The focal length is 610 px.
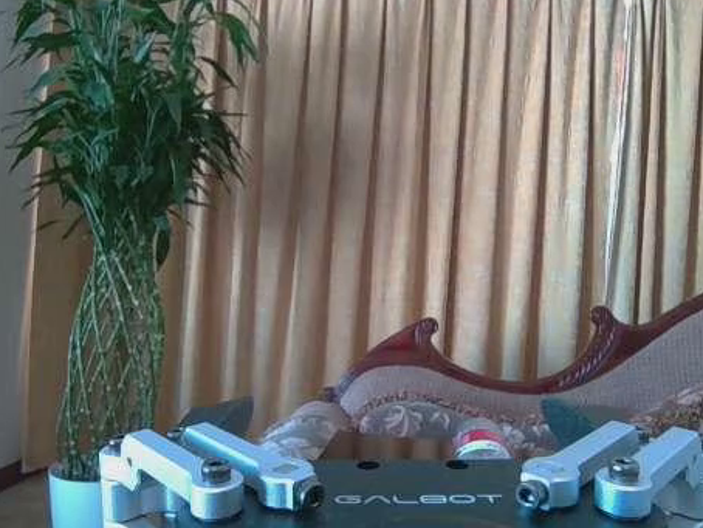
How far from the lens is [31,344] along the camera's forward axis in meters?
2.775

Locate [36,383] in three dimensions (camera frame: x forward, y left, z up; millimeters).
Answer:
(2778, 1420, -538)

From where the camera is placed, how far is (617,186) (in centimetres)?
245.7

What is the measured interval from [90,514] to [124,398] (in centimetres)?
42.3

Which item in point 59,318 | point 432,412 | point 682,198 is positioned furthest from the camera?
point 59,318

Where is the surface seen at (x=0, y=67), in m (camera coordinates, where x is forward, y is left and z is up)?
(2.554, 1.452, 0.816)

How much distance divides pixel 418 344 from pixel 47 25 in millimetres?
1905

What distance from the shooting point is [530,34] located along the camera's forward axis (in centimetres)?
253.4

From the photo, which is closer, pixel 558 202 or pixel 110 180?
pixel 110 180

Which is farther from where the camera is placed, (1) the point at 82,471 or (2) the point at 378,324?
(2) the point at 378,324

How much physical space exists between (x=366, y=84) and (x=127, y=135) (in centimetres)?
109.8

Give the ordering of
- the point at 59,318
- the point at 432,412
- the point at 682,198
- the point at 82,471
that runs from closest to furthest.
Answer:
1. the point at 432,412
2. the point at 82,471
3. the point at 682,198
4. the point at 59,318

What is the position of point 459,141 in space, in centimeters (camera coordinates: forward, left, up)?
(256.2, -45.4, 51.6)

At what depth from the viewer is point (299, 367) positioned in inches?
104.96

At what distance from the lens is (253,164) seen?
2683 mm

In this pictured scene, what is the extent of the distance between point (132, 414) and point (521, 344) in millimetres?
1514

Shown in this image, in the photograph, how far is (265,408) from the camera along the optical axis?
8.442ft

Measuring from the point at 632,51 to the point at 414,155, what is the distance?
3.236 ft

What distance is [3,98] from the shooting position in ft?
8.472

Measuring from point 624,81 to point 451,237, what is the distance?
954mm

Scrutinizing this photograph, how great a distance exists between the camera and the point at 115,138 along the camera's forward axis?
1918 millimetres

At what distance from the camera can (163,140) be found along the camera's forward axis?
6.423ft

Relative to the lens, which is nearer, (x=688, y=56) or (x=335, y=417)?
(x=335, y=417)
